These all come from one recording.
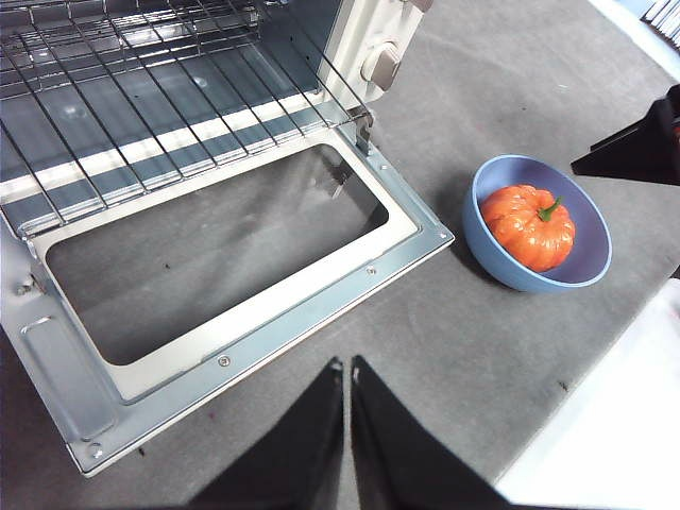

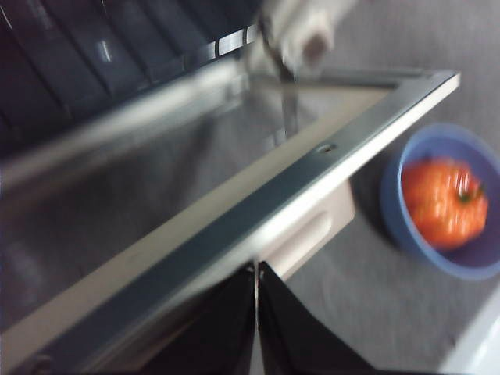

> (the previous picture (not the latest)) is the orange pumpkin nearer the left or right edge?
Right
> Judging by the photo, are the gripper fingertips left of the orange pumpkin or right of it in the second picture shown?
Left
